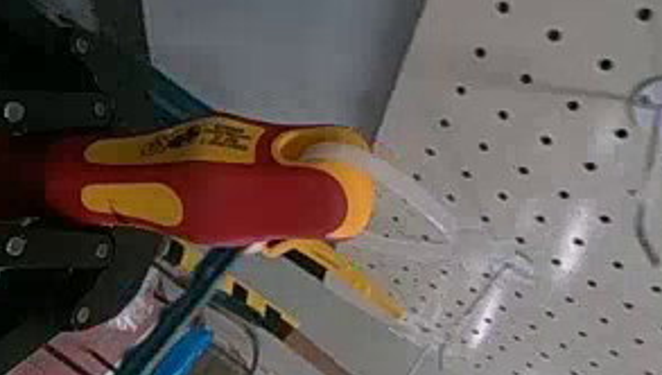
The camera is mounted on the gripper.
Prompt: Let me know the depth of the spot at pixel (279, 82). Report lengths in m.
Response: about 0.421 metres

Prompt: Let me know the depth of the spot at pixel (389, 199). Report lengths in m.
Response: about 0.390 metres

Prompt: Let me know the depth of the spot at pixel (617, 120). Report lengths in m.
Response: about 0.241 metres

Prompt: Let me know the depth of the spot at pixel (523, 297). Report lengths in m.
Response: about 0.377 metres

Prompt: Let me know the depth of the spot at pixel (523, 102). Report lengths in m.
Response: about 0.267 metres

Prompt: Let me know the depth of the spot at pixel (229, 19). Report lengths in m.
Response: about 0.407 metres

